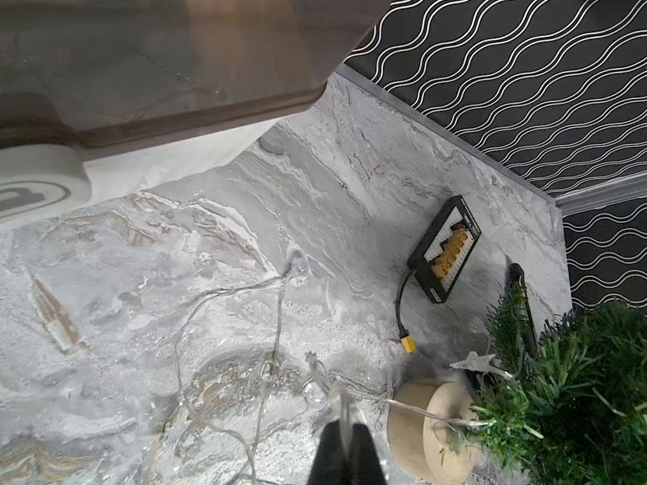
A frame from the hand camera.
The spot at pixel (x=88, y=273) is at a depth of 10.2 in.
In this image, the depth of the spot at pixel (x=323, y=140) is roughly 15.7 in.
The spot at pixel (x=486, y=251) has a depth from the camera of 21.6 in.
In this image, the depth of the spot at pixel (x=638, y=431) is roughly 7.7 in.
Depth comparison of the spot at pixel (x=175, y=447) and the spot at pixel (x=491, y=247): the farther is the spot at pixel (x=491, y=247).
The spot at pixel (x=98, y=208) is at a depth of 10.6 in.
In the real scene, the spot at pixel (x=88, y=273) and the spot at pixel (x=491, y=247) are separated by 20.8 in, point to point.
